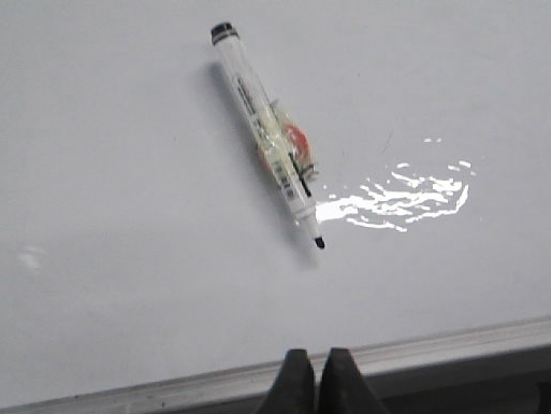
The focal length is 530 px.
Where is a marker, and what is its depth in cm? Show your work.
Position in the image: (281, 142)
Edges: (213, 27), (315, 205)
Size in pixels = √((315 - 213)² + (205 - 27)²) = 205 px
Real size ≈ 11.0 cm
Distance = focal length × real size / size in pixels = 530 × 11.0 / 205 = 28.4 cm
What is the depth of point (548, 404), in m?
0.437
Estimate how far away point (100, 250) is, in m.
0.304
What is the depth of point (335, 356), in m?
0.108
